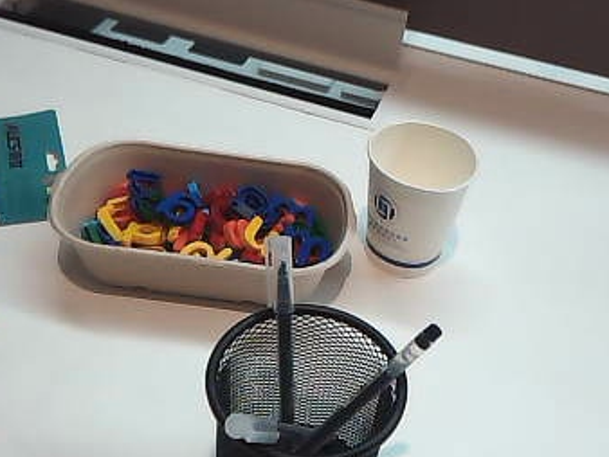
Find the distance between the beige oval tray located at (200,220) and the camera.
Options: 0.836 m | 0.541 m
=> 0.541 m
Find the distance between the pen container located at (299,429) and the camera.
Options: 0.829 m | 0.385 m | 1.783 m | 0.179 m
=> 0.385 m
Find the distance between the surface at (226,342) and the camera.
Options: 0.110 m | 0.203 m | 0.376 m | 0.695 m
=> 0.376 m
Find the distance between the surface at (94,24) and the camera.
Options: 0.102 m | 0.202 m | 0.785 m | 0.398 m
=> 0.785 m
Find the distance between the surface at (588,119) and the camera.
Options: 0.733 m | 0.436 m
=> 0.733 m
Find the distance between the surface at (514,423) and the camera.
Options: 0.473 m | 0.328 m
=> 0.473 m
